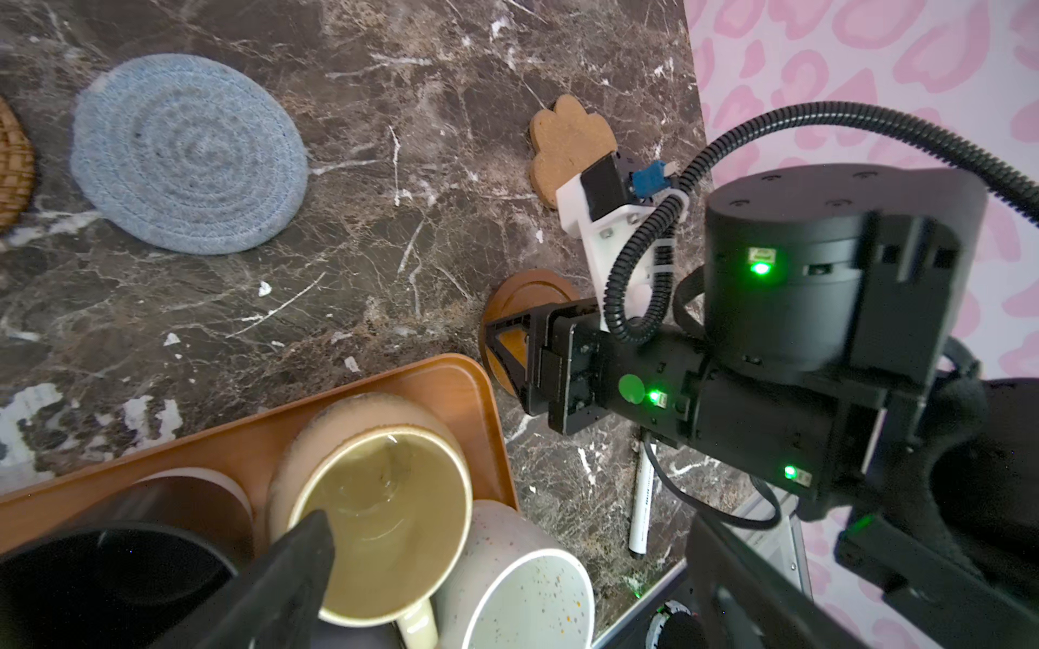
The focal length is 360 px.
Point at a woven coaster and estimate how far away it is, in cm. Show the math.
Pixel: (189, 154)
Edges: (178, 251), (202, 57)
Size in pixels = sqrt((202 - 178)**2 + (251 - 57)**2) = 195 px
True size ~ 10.8 cm
Distance = focal length * true size / size in pixels = 360 * 10.8 / 195 = 19.9 cm
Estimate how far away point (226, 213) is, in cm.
21.4
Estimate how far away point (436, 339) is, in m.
0.280
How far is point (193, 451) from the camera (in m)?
0.204
